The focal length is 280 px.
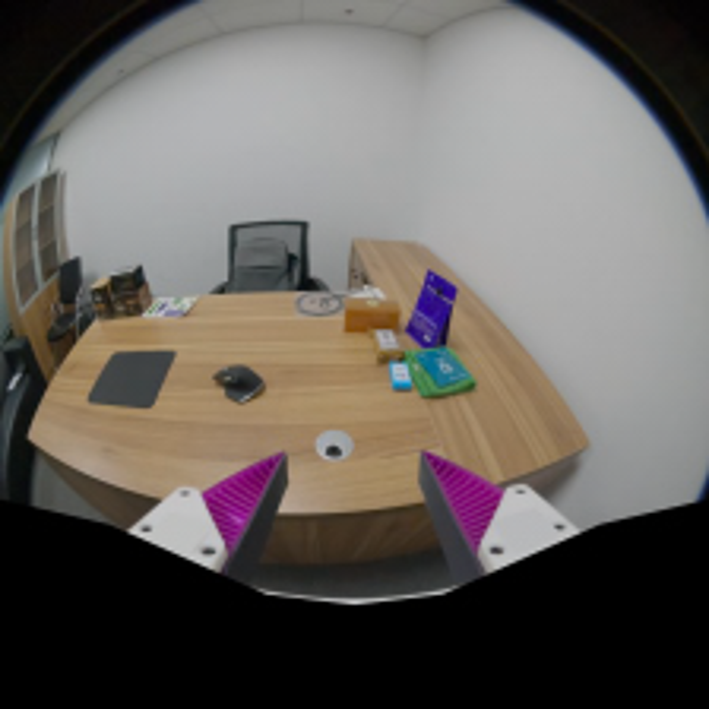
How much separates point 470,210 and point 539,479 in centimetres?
117.1

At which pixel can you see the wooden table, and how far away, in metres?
[318,476], 0.435 metres

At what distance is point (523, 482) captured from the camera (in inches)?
19.50

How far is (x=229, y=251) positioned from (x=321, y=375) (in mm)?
1014

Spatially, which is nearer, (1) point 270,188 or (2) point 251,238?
(2) point 251,238

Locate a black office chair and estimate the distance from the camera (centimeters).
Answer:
(267, 251), 122.4 centimeters

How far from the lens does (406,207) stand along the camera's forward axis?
1.86 metres

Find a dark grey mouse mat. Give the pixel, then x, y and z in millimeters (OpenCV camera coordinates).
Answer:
(131,378), at (-574, 64, 532)

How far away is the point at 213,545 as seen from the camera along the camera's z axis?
6.3 centimetres

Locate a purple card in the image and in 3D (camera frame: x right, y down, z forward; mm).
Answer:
(432, 308), at (207, -120, 719)

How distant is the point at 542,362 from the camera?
77.4 centimetres

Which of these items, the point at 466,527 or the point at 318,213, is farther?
the point at 318,213

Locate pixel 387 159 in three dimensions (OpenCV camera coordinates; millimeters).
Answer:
(234, -1383, 1618)

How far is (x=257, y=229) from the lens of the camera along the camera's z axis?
1.29m

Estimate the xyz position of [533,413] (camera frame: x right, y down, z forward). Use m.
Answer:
(0.459, 0.154, 0.593)

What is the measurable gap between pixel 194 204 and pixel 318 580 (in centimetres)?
239.0

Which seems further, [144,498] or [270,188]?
[270,188]

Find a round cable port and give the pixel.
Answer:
(337, 447)

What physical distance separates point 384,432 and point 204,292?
2066mm

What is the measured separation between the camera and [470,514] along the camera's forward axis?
90mm

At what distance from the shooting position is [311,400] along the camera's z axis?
571 millimetres

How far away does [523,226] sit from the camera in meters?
0.79
